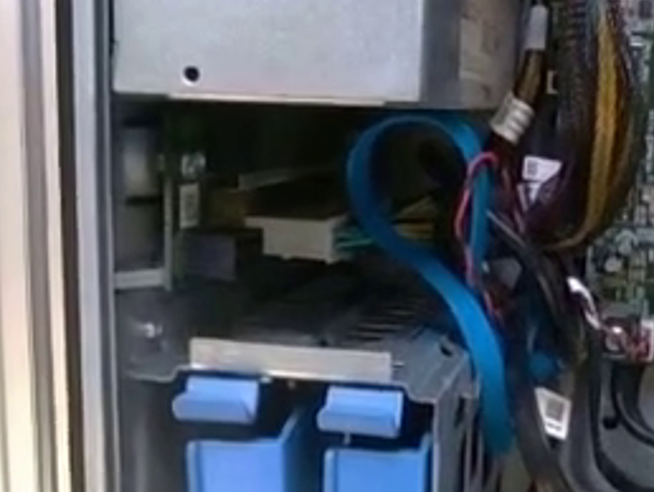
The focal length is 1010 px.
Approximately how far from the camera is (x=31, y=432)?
0.41 metres

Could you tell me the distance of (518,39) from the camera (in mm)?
308

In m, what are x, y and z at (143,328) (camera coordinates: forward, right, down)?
(0.230, -0.040, 0.019)

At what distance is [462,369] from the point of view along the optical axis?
23.3 centimetres

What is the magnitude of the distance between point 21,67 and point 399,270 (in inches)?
7.66

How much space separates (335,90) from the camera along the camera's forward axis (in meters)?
0.19

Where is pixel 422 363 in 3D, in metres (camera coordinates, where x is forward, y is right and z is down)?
(0.220, 0.021, 0.026)

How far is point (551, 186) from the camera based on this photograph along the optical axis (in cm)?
26.3

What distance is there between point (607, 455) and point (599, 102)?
0.491ft

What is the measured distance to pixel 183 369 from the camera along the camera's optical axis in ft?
0.72

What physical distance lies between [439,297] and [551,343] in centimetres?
3.2

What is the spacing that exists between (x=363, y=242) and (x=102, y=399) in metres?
0.09

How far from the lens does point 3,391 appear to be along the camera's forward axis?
1.366 ft

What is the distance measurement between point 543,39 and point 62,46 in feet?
0.55

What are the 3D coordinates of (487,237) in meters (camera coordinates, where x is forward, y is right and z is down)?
(0.253, 0.041, -0.002)

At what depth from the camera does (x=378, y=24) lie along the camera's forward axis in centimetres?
18.7

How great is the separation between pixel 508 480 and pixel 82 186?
0.14 metres

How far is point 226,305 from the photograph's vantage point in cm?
24.4
